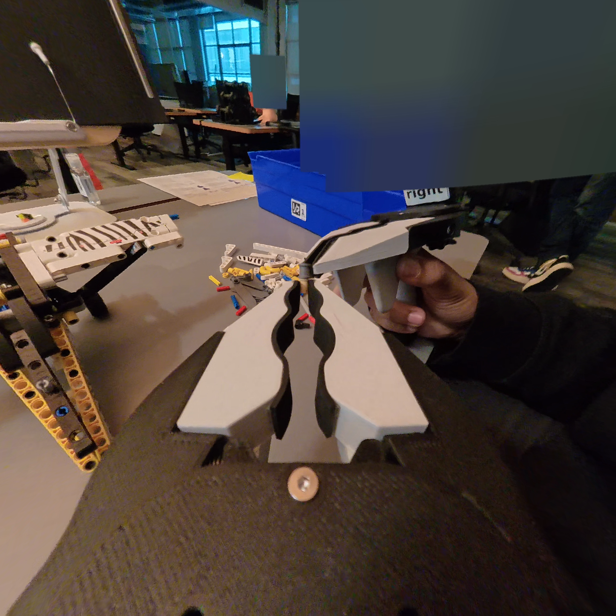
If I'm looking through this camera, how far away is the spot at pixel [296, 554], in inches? Looks like 1.6 in.
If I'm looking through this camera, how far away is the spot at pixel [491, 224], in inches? It's about 98.6 in away.
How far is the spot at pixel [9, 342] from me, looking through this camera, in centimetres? 14.7 cm, roughly.
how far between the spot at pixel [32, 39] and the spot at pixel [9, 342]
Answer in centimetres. Just about 42.3 cm.
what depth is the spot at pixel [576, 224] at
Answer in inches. Estimated at 57.9 in.
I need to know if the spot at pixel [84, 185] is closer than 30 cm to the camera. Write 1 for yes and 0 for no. 0
